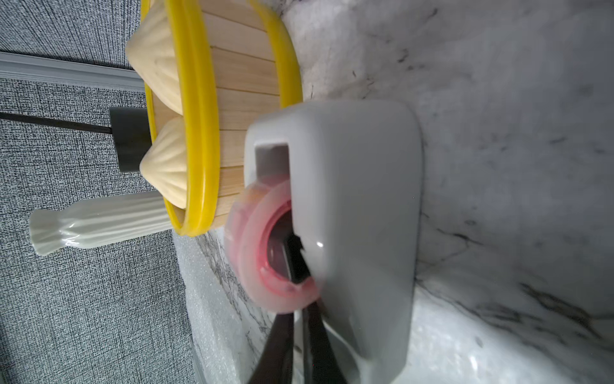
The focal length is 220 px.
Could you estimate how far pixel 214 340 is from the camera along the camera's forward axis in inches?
15.31

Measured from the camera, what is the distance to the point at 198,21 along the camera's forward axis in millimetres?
92

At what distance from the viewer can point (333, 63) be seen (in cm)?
9.9

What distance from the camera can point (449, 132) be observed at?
68mm

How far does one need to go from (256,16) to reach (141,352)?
867 millimetres

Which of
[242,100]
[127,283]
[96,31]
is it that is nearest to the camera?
[242,100]

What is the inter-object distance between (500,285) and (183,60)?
136 mm

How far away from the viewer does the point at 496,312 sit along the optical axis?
0.07 meters

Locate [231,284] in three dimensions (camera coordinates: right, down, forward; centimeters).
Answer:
(-8.9, 11.9, 28.1)

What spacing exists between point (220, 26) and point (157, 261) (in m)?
0.70

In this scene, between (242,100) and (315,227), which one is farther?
(242,100)

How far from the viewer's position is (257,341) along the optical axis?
234mm

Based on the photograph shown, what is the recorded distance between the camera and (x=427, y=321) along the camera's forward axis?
83 millimetres

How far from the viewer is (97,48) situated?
1.399 feet

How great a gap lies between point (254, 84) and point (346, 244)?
8.4 centimetres

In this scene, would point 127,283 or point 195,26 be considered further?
point 127,283

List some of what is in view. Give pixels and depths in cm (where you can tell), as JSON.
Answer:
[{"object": "white tape dispenser", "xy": [358, 200]}, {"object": "tape roll", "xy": [252, 233], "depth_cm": 6.5}, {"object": "slim white ribbed vase", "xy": [99, 219], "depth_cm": 26.6}]

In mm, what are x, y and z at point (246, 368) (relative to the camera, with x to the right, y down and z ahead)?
(-67, 216, 274)
